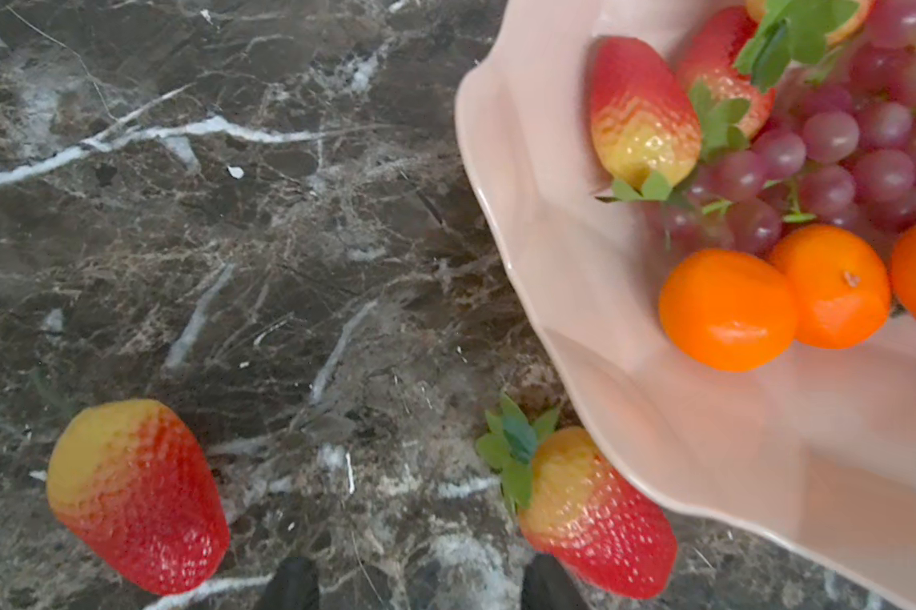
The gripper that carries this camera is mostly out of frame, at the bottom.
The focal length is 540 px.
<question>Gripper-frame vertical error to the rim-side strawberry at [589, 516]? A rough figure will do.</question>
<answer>It's 48 mm down.</answer>
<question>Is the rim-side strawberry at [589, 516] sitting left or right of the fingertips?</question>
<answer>It's right for the rim-side strawberry at [589, 516].</answer>
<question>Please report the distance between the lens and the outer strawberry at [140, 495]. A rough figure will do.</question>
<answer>158 mm.</answer>
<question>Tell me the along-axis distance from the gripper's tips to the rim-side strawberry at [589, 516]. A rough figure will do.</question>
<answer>56 mm in the pointing direction.</answer>
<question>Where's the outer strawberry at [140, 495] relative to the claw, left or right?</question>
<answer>For the outer strawberry at [140, 495], it's left.</answer>
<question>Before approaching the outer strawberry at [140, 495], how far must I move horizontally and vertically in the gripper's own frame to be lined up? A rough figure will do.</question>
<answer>Move the gripper 80 mm left and 36 mm down.</answer>
